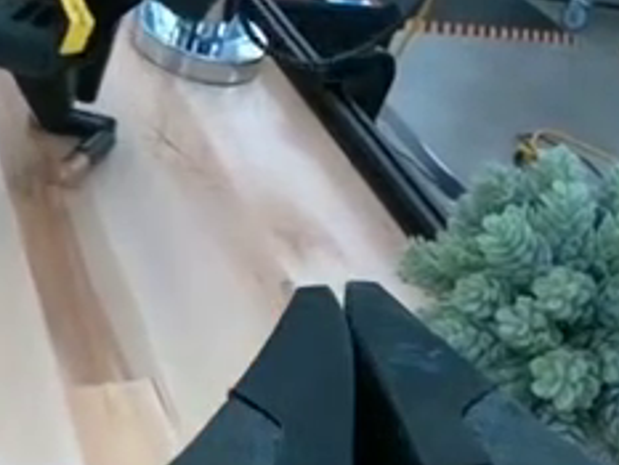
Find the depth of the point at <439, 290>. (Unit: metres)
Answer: Approximately 0.351 m
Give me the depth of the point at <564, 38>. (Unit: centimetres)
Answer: Approximately 384.2 cm
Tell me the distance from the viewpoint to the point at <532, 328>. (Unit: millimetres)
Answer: Approximately 303 mm
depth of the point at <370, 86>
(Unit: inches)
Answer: Approximately 24.8 in
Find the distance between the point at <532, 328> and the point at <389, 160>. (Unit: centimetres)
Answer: Approximately 26.7 cm
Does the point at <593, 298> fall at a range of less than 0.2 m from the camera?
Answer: No
